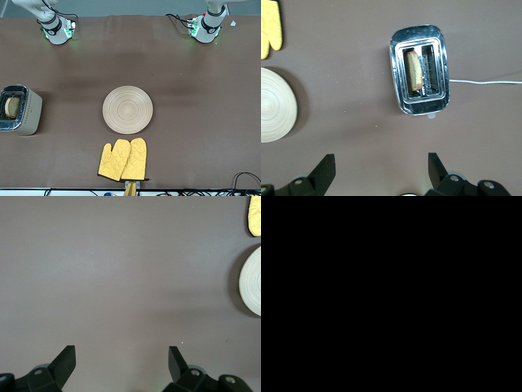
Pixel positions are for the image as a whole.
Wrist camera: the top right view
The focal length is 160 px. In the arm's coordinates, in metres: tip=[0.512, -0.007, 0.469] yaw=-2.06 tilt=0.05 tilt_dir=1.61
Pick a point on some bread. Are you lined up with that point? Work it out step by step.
Bread: at (414, 71)
Going straight down, the gripper lands at: (394, 96)
Error right in the image ≈ 0.059 m
Error up in the image ≈ 0.093 m
Image right, in the arm's axes = (cos(yaw), sin(yaw)) = (cos(-2.06), sin(-2.06)) = (-0.470, -0.883)
Image up, in the arm's axes = (-sin(yaw), cos(yaw)) = (0.883, -0.470)
Move = error right × image right + error up × image up = 0.059 × (-0.470, -0.883) + 0.093 × (0.883, -0.470) = (0.054, -0.096) m
New position = tip + move = (0.512, -0.007) + (0.054, -0.096) = (0.566, -0.103) m
Length of the move = √(0.054² + (-0.096)²) = 0.110 m
Lined up (within 0.02 m)? 0.110 ≥ 0.02, so no
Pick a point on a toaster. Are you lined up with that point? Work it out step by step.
Toaster: at (440, 81)
Going straight down, the gripper lands at: (394, 96)
Error right in the image ≈ 0.138 m
Error up in the image ≈ 0.064 m
Image right, in the arm's axes = (cos(yaw), sin(yaw)) = (cos(-2.06), sin(-2.06)) = (-0.470, -0.883)
Image up, in the arm's axes = (-sin(yaw), cos(yaw)) = (0.883, -0.470)
Move = error right × image right + error up × image up = 0.138 × (-0.470, -0.883) + 0.064 × (0.883, -0.470) = (-0.008, -0.152) m
New position = tip + move = (0.512, -0.007) + (-0.008, -0.152) = (0.504, -0.159) m
Length of the move = √((-0.008)² + (-0.152)²) = 0.152 m
Lined up (within 0.02 m)? 0.152 ≥ 0.02, so no
